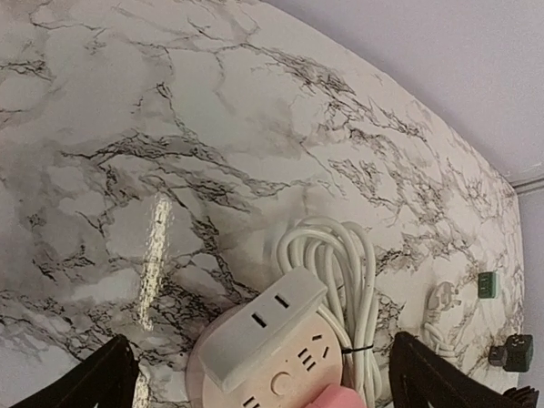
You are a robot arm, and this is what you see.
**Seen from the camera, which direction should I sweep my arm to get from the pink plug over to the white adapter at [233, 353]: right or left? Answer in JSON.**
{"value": "left"}

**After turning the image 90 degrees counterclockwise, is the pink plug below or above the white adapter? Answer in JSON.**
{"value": "above"}

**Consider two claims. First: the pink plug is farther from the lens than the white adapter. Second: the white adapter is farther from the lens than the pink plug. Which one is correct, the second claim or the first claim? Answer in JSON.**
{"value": "the first claim"}

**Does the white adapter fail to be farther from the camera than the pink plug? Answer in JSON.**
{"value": "yes"}

